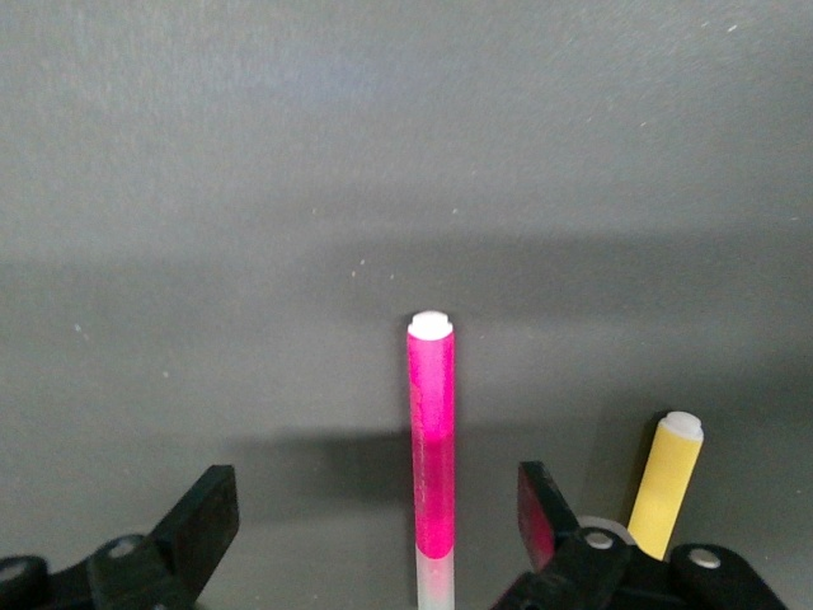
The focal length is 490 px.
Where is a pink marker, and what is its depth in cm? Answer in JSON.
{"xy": [430, 336], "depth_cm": 16.5}
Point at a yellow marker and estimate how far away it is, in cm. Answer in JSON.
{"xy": [678, 435], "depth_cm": 17.8}
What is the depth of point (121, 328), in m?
0.170
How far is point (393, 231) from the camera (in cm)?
16.5
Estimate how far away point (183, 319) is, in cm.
17.0
